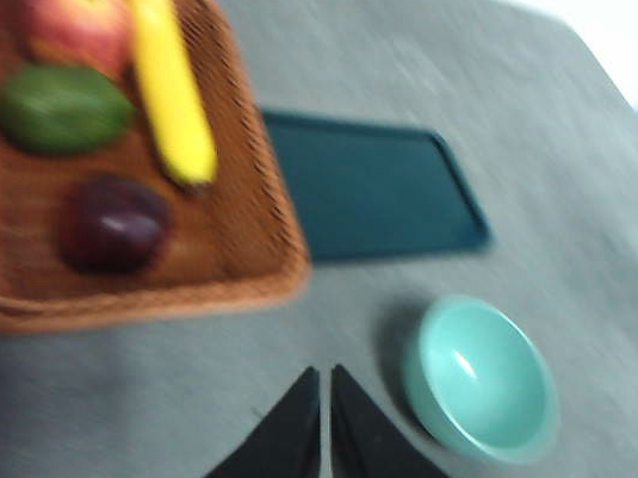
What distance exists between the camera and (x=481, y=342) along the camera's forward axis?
0.445 metres

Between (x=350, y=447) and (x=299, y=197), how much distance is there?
0.386 meters

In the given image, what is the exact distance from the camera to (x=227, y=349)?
361mm

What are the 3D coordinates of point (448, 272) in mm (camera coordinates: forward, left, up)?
(516, -124, -32)

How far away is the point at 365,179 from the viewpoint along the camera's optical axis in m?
0.524

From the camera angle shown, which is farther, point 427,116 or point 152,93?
point 427,116

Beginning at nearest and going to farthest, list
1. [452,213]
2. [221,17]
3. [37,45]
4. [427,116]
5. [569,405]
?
[37,45] → [221,17] → [569,405] → [452,213] → [427,116]

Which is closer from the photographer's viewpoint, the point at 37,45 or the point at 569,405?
the point at 37,45

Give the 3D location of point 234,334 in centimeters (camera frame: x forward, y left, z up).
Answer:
(36.9, 5.8, -6.5)

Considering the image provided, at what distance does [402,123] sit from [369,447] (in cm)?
56.0

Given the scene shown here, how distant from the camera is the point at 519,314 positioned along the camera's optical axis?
21.01 inches

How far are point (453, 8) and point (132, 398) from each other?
0.778m

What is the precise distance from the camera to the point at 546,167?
728 millimetres

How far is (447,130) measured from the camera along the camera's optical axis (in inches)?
25.77

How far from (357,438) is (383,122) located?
53.7cm

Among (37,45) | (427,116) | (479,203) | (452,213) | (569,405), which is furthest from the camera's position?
(427,116)

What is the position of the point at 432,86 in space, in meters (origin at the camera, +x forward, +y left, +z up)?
(0.695, -0.144, 0.195)

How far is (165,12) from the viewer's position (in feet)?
1.330

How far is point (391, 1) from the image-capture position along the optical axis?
30.07 inches

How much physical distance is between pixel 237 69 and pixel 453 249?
0.867 ft

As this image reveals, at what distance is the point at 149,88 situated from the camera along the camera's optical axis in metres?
0.392

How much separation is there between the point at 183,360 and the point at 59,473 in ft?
0.297

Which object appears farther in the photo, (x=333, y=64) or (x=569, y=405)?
(x=333, y=64)
